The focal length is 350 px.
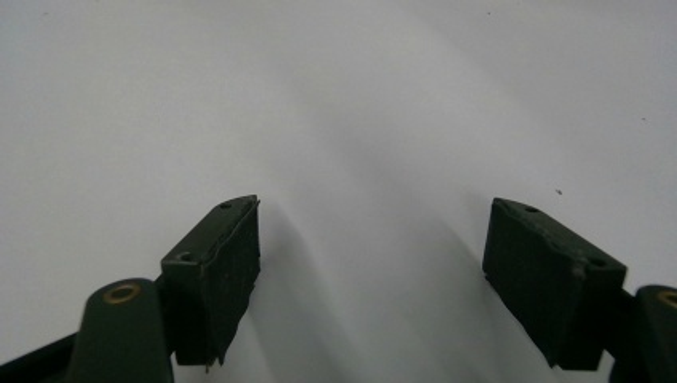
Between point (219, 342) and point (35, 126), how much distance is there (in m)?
0.123

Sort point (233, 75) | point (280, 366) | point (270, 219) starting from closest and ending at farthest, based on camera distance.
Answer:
point (280, 366) < point (270, 219) < point (233, 75)

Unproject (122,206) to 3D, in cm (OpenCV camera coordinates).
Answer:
(-7.2, 0.5, 11.5)

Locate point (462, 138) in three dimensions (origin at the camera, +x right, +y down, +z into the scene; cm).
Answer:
(4.7, -2.0, 13.2)

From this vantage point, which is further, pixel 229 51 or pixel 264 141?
pixel 229 51

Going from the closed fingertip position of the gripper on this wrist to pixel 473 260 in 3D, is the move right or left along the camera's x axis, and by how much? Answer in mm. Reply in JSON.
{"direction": "right", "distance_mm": 34}

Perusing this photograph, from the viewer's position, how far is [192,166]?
0.123 meters

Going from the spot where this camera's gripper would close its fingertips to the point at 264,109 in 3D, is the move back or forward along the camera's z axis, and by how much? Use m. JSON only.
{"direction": "forward", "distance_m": 0.023}

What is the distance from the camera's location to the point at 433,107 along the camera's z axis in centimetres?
13.8

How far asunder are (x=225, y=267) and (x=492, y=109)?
0.393 feet

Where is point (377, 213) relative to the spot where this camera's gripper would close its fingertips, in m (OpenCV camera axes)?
(0.004, 0.001, 0.004)

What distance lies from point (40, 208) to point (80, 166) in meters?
0.018

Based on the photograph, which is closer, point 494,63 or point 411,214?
point 411,214

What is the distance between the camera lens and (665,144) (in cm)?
13.4

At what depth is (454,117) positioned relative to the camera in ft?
0.448

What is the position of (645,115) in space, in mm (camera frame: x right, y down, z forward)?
(125, -31, 140)

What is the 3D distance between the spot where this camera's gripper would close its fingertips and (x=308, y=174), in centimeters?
2.5

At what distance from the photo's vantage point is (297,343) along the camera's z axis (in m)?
0.096

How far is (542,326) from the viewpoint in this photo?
0.069 meters

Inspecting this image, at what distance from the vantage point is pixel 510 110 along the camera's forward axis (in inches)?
5.47

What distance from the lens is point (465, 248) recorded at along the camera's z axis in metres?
0.111

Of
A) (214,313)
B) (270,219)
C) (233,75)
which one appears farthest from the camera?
(233,75)

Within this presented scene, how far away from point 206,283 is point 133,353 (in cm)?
1.6

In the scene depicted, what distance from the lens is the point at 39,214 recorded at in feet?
0.370

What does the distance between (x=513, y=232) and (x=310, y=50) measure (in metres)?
0.114

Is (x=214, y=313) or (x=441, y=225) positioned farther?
(x=441, y=225)

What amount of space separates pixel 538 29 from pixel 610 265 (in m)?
0.145
